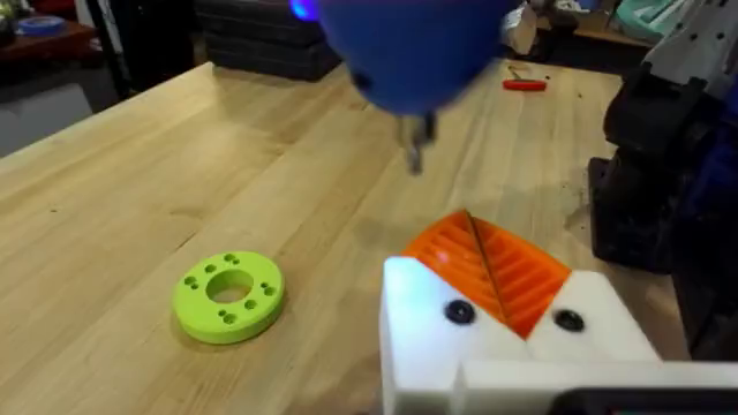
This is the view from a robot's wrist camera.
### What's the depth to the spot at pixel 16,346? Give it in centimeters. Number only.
32.2

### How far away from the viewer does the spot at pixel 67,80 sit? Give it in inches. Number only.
53.5

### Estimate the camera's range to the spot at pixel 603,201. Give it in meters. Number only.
0.464

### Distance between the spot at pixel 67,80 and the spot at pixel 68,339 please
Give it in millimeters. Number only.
1369

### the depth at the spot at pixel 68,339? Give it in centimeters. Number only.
32.8

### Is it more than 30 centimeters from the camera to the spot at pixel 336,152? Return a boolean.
true

